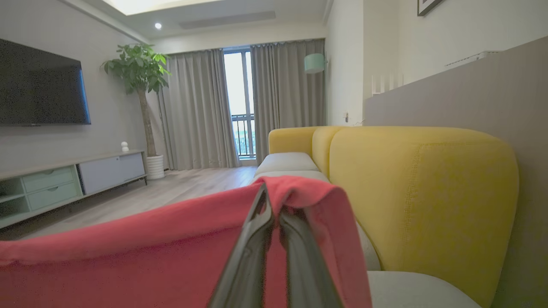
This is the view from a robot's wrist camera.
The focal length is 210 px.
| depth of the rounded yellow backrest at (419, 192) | 0.53 metres. |
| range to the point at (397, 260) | 0.59 metres. |
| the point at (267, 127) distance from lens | 3.72 metres. |
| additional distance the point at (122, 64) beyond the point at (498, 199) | 2.29 metres. |
